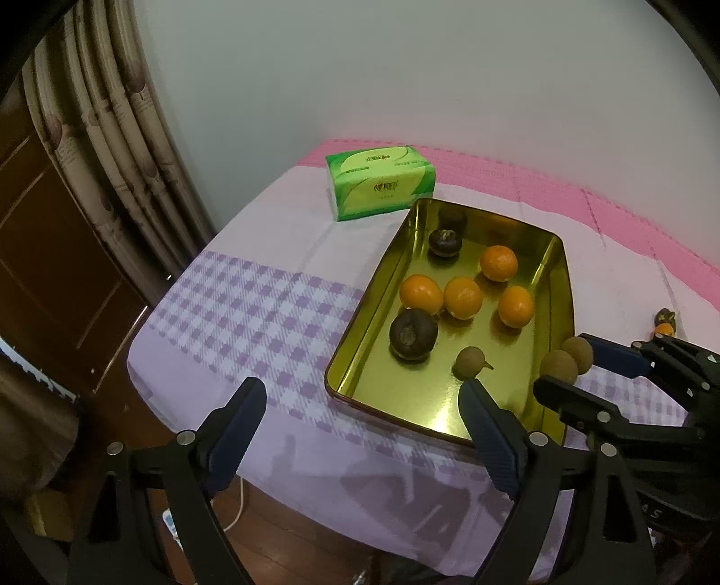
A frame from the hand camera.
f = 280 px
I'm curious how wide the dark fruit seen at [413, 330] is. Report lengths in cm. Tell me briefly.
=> The true width of the dark fruit seen at [413, 330] is 3.9 centimeters.
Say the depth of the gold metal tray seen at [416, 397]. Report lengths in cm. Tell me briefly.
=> The gold metal tray seen at [416, 397] is at a depth of 21.3 centimeters.
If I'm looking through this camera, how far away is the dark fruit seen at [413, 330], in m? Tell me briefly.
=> The dark fruit seen at [413, 330] is at a depth of 0.218 meters.
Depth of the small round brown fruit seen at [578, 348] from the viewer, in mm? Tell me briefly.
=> The small round brown fruit seen at [578, 348] is at a depth of 127 millimeters.
